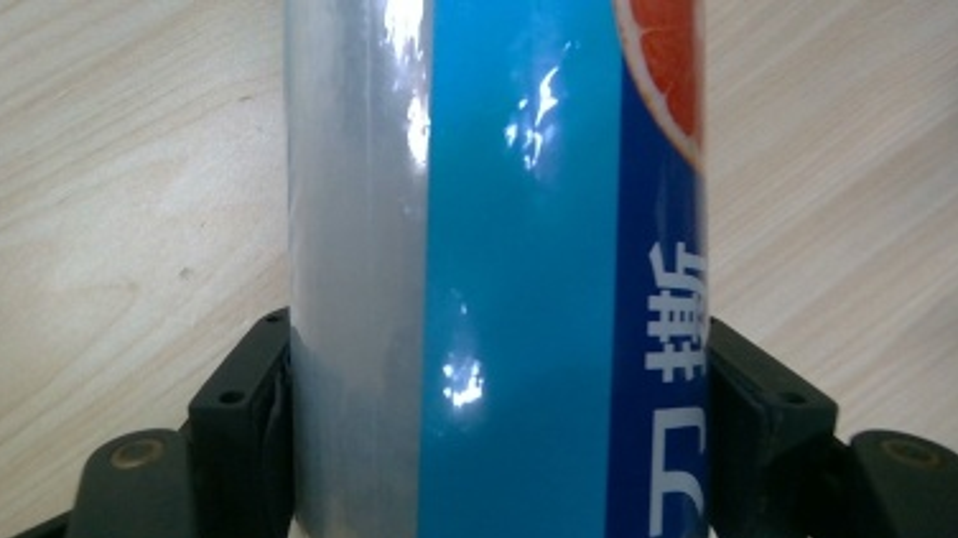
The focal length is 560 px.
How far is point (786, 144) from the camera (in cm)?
18.5
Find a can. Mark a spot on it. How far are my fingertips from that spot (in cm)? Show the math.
Where the fingertips would meet: pixel (475, 343), depth ≈ 11.4 cm
Can: pixel (498, 235), depth ≈ 6.3 cm
Ahead = object depth - fingertip depth = 6.3 - 11.4 = -5.1 cm
Right of the fingertips ≈ -0.2 cm
Down from the fingertips ≈ -1.5 cm
Total distance = √(ahead² + right² + down²) = √((-5.1)² + (-0.2)² + (-1.5)²) = 5.3 cm
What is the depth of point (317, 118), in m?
0.07
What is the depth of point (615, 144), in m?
0.06
